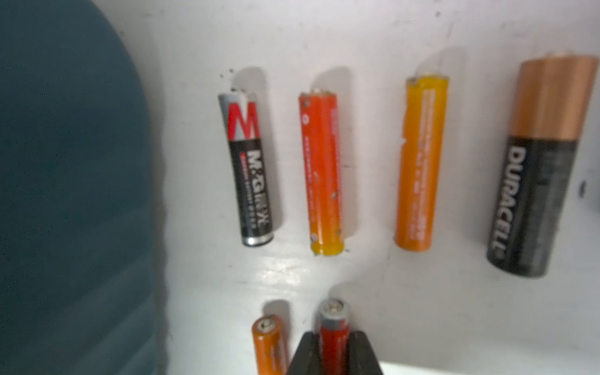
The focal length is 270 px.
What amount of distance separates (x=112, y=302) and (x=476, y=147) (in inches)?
4.23

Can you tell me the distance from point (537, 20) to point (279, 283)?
0.324 ft

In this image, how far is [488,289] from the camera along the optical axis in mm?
77

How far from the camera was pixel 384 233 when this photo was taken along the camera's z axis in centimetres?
8.1

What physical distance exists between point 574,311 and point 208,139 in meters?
0.120

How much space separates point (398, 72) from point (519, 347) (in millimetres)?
87

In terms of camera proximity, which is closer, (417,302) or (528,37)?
(528,37)

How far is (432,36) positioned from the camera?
66mm

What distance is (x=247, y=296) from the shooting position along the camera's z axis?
9.9cm

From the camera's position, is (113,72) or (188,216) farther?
(188,216)

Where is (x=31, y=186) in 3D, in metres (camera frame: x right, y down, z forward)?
(-0.049, 0.000, 0.054)

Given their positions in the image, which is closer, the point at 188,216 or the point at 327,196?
the point at 327,196

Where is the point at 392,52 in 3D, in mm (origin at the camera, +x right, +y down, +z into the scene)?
(24, -32, 69)

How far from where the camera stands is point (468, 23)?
63 millimetres

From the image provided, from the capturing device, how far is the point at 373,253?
0.273ft

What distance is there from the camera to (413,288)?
0.083 metres

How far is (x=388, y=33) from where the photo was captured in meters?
0.068

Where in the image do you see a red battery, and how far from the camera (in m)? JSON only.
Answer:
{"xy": [333, 367], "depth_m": 0.085}
